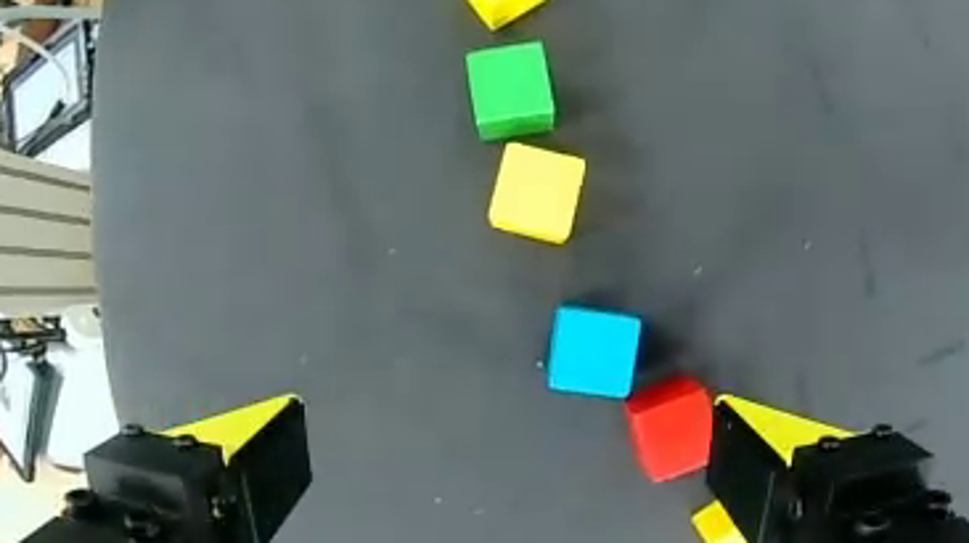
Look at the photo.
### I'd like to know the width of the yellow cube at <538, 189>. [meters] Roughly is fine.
Maybe 0.03 meters.

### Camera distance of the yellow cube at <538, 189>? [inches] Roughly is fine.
Roughly 8 inches from the viewpoint.

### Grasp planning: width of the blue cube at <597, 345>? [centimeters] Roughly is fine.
Roughly 3 centimeters.

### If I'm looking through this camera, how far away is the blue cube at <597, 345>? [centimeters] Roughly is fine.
It's roughly 20 centimeters from the lens.

